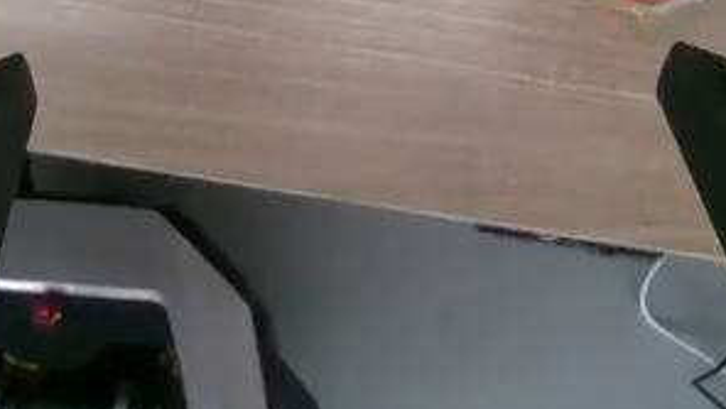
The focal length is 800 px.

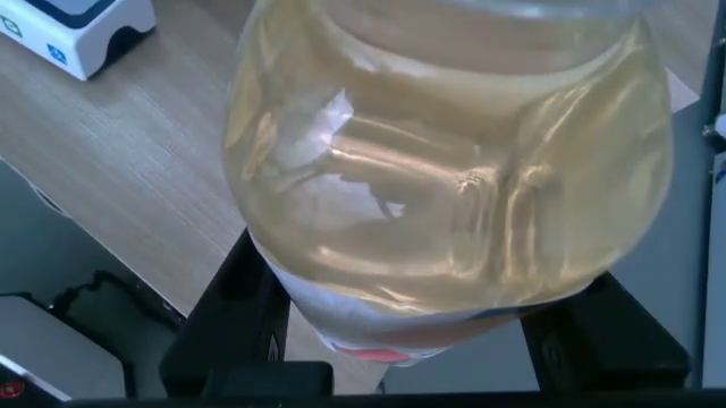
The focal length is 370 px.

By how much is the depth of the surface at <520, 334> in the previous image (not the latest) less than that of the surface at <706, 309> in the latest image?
0.495 m.

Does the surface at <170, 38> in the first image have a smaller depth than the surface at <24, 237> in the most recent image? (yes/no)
Yes.

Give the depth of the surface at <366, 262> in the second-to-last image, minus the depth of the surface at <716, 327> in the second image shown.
-0.430 m.

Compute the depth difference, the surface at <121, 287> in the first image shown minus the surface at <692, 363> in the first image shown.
-0.261 m.

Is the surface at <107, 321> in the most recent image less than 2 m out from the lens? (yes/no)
Yes.

